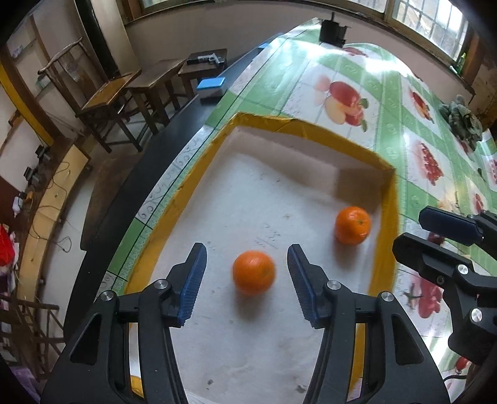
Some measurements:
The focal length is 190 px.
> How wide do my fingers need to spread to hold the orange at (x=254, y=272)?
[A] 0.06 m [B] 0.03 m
[B] 0.03 m
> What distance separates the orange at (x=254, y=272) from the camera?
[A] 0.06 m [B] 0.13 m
[B] 0.13 m
